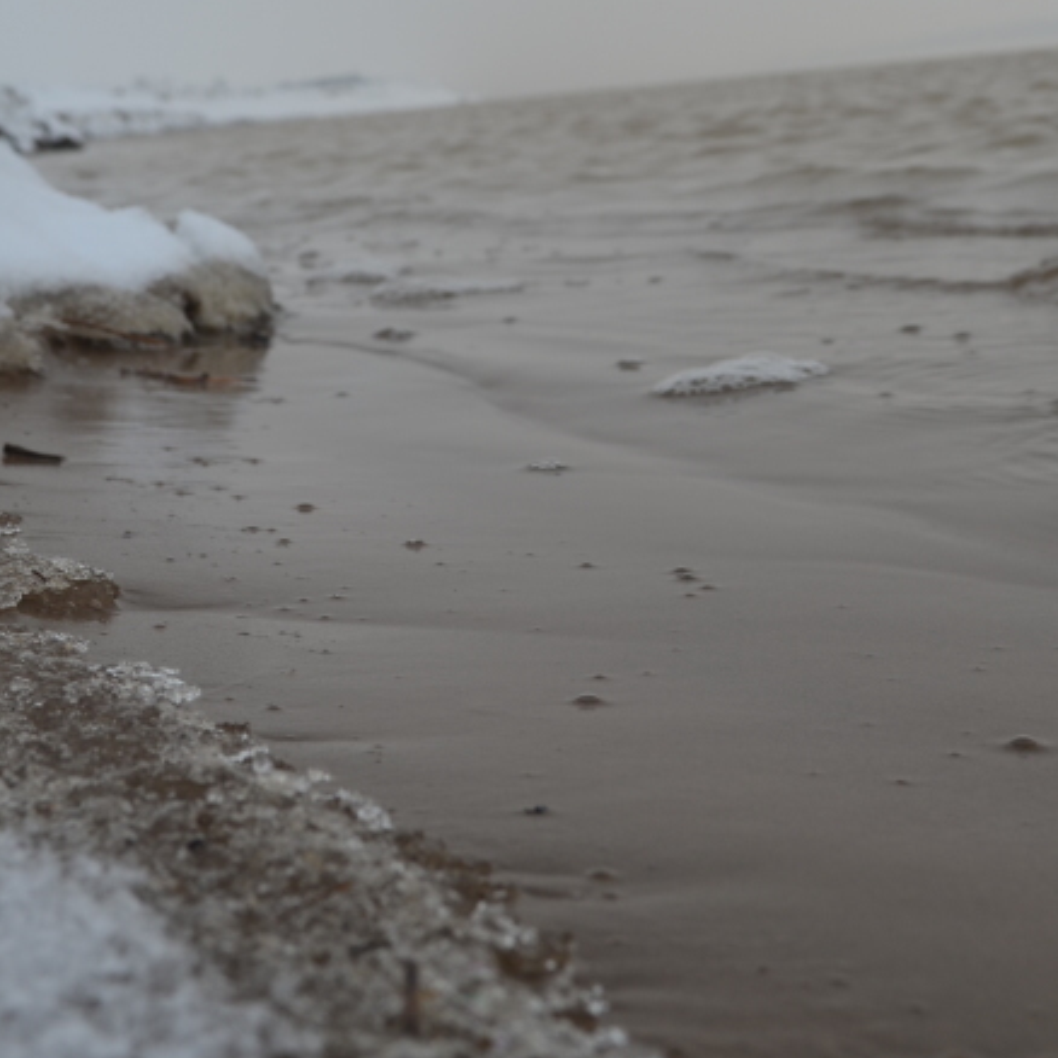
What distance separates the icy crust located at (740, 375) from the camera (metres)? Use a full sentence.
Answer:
The depth at the icy crust located at (740, 375) is 1.49 m.
